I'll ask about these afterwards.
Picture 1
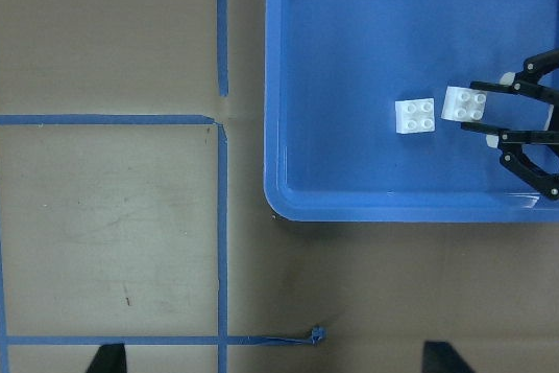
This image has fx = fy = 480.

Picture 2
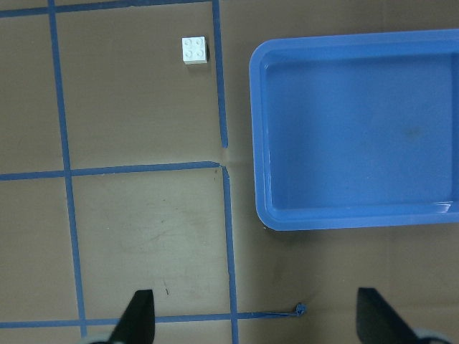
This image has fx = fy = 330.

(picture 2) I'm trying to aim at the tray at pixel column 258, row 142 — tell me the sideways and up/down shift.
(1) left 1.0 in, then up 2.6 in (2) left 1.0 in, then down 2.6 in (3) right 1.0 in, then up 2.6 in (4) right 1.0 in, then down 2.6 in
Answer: 3
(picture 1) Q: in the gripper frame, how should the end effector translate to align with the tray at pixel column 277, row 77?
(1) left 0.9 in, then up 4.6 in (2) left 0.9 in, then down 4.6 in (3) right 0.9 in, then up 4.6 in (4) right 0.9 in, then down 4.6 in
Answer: 3
